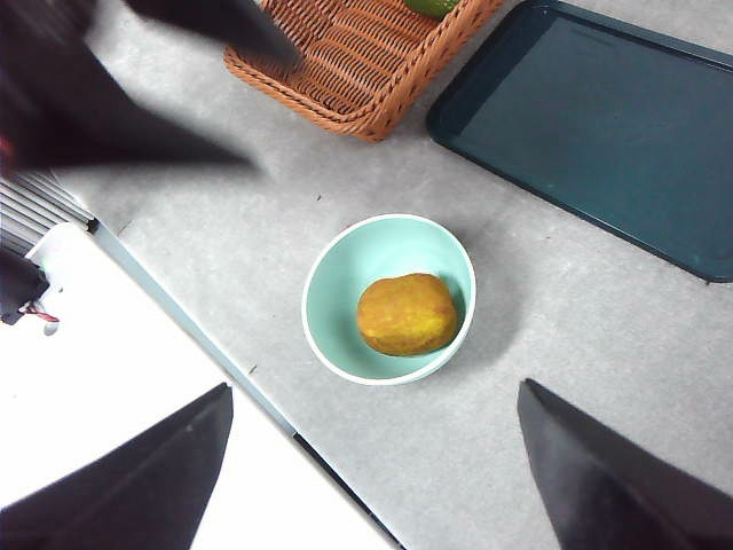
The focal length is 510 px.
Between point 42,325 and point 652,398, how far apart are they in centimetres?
51.7

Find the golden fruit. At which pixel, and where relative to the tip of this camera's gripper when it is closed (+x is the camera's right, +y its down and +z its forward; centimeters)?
(406,315), offset (1.9, -0.2, 21.8)

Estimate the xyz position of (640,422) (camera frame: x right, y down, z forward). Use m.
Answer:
(0.161, 0.090, 0.315)

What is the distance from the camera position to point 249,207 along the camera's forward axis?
477mm

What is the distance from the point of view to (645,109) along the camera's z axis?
387mm

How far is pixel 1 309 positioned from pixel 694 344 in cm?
57.4

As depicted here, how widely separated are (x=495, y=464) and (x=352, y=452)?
0.323ft

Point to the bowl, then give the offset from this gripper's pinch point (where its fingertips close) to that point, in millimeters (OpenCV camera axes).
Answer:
[333,287], offset (-32, -20, 254)

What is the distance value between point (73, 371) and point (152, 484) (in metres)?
0.445

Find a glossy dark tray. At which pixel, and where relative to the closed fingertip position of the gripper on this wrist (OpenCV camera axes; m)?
(606, 126), offset (0.173, -0.141, 0.269)

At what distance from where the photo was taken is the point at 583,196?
0.376 meters

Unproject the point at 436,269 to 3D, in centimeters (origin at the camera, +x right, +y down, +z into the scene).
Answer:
(4.7, -0.3, 39.4)

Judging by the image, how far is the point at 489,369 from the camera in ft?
1.167

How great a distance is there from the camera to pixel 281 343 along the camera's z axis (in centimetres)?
41.4

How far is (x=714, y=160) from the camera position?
357mm

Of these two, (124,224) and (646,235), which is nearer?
(646,235)

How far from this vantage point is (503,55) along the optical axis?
1.465 ft

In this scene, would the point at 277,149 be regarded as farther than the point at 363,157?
Yes

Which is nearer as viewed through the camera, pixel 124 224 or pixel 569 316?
pixel 569 316

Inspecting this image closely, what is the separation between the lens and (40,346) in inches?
19.11
